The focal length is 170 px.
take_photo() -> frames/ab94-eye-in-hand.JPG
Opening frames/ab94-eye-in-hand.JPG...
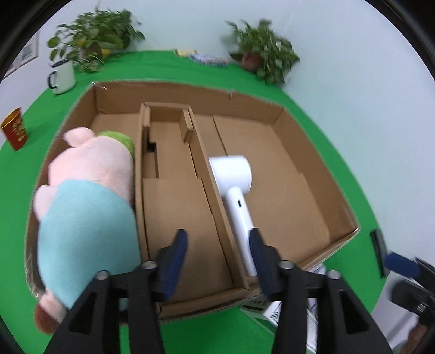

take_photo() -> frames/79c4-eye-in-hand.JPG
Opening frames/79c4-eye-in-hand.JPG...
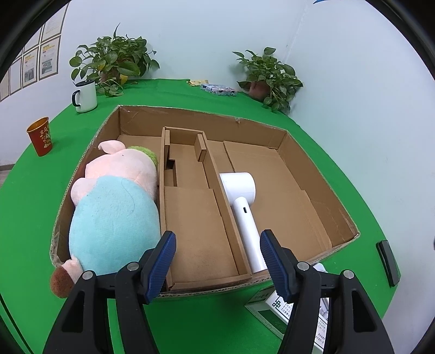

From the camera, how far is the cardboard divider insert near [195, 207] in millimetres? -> 210 mm.
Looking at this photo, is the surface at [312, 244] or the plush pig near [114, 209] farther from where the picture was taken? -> The surface at [312, 244].
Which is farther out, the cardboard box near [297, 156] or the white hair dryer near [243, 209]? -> The cardboard box.
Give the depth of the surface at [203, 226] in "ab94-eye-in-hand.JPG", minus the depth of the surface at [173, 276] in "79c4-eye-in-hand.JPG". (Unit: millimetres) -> 27 mm.
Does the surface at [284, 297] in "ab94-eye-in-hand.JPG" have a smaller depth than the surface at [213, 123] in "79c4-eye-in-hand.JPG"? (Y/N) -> Y.
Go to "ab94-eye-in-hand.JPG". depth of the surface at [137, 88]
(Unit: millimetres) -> 256 mm.
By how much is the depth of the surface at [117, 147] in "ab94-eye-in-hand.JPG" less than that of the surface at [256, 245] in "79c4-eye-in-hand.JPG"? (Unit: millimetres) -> 44 mm.
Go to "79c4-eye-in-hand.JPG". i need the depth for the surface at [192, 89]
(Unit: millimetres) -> 782 mm.
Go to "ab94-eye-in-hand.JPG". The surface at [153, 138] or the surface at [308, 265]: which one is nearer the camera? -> The surface at [308, 265].
